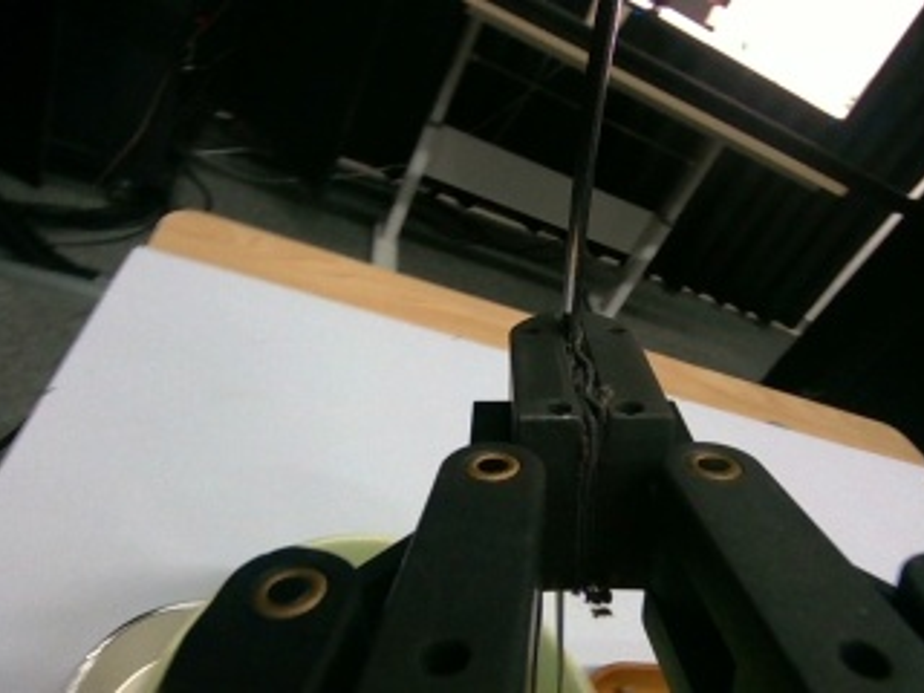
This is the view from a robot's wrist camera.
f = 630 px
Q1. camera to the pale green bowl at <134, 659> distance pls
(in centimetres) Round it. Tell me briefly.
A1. The depth is 19 centimeters.

